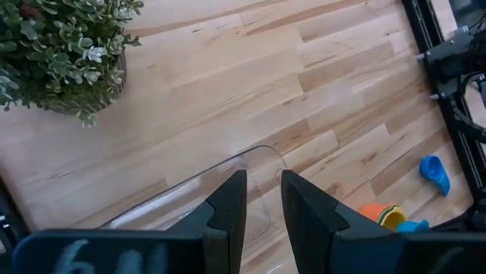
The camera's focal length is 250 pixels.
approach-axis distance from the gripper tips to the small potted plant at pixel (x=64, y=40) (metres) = 0.093
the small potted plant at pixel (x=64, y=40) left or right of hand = left
